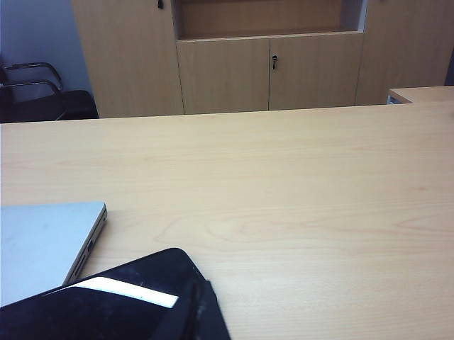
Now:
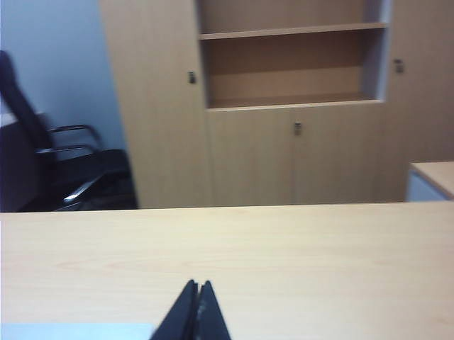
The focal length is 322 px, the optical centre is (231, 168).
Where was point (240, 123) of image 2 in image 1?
[214, 56]
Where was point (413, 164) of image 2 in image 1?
[391, 89]
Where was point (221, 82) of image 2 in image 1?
[193, 13]
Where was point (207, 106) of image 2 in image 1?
[178, 37]
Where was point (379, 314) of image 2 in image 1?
[355, 188]
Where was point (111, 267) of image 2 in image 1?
[60, 163]
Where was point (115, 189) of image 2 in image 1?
hidden
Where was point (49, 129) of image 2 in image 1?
[4, 66]
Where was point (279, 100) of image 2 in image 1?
[256, 32]
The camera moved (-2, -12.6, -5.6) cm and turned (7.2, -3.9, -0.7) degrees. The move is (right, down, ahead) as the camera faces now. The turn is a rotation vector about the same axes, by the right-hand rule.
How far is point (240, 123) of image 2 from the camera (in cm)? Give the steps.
Same point in image 1: (214, 56)
Lens distortion: small
Without the rotation = (214, 56) rotated by (-7.2, 3.9, 0.7) degrees = (237, 100)
Shift in y = 100 − 123 = -23 px
Pixels from centre = 100 − 168 = -68 px
Depth = (focal length × move down − pixels from centre × move ahead) / shift = (322 × (-12.6) − (-68) × (-5.6)) / (-23) = (-4057.2 − 380.8) / (-23) = -4438 / (-23) = 193.0 cm
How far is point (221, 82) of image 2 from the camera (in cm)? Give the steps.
Same point in image 1: (193, 13)
Lens distortion: small
Without the rotation = (193, 13) rotated by (-7.2, 3.9, 0.7) degrees = (218, 61)
Shift in y = 61 − 82 = -21 px
Pixels from centre = 61 − 168 = -107 px
Depth = (focal length × move down − pixels from centre × move ahead) / shift = (322 × (-12.6) − (-107) × (-5.6)) / (-21) = (-4057.2 − 599.2) / (-21) = -4656.4 / (-21) = 221.7 cm
